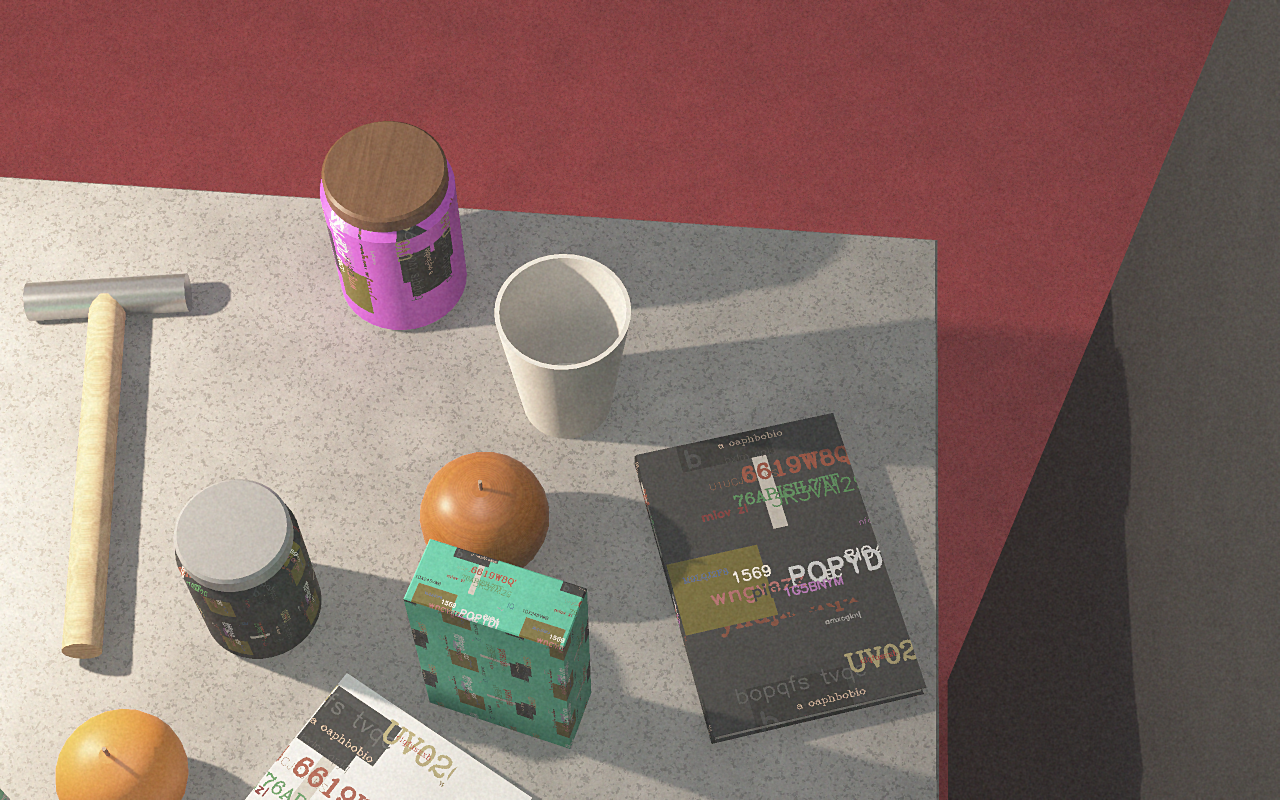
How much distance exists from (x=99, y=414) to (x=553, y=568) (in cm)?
32.0

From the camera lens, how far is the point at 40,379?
4.208ft

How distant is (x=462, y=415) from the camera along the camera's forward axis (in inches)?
50.05

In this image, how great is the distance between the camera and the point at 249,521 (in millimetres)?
1101

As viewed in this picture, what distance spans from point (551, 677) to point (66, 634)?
1.072 ft

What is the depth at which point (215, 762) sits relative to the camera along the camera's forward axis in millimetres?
1149

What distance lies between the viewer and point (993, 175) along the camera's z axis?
245.9cm

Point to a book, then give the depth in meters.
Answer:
(776,578), 1.200 meters

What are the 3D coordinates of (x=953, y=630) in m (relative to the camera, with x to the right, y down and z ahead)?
(0.359, 0.264, 2.139)

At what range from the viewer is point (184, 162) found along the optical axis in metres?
2.458

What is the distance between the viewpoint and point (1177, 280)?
1.207 meters

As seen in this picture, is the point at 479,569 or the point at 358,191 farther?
the point at 358,191

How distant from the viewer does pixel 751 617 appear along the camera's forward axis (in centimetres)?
118.6

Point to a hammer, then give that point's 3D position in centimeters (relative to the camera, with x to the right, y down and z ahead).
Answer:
[98, 426], at (-35.8, 1.8, 123.6)

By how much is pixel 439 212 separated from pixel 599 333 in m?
0.133

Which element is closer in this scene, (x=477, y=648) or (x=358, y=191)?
(x=477, y=648)

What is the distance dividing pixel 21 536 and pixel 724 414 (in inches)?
18.60

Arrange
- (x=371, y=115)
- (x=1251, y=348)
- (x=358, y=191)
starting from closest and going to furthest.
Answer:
1. (x=1251, y=348)
2. (x=358, y=191)
3. (x=371, y=115)

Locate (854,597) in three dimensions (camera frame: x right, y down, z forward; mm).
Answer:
(137, 126, 1194)
